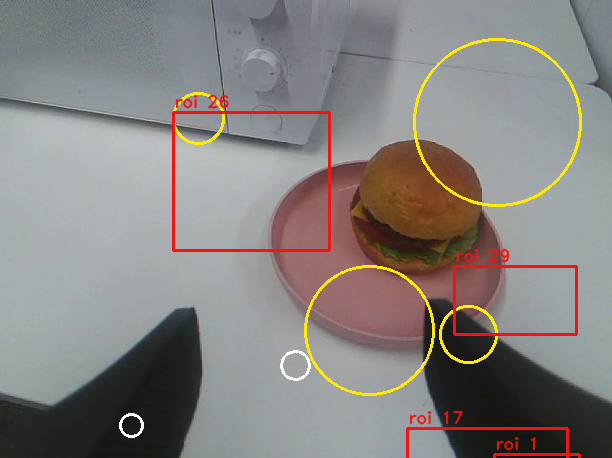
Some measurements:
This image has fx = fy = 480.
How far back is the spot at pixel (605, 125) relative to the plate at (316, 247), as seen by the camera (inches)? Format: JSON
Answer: {"result_in": 6.0}
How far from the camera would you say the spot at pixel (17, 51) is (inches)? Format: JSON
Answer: {"result_in": 20.8}
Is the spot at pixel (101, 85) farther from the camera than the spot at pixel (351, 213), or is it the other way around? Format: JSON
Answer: {"result": "spot at pixel (101, 85)"}
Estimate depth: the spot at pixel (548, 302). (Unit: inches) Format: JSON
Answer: {"result_in": 16.7}
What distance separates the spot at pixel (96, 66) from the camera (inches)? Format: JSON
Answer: {"result_in": 20.4}
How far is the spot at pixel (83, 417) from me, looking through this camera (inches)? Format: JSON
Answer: {"result_in": 2.8}
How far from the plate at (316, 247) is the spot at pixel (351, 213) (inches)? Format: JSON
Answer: {"result_in": 1.9}
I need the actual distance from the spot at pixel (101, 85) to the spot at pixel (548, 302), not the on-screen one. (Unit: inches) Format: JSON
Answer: {"result_in": 20.0}
